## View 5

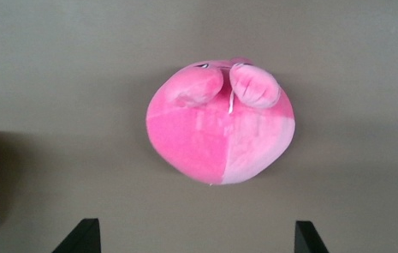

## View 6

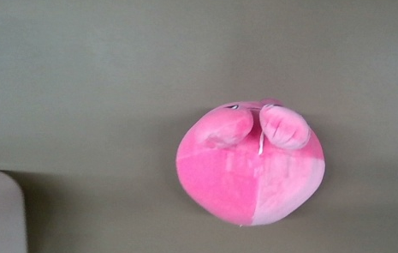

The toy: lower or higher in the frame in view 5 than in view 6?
higher
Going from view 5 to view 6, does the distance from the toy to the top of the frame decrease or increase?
increase
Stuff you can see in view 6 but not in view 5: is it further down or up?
up
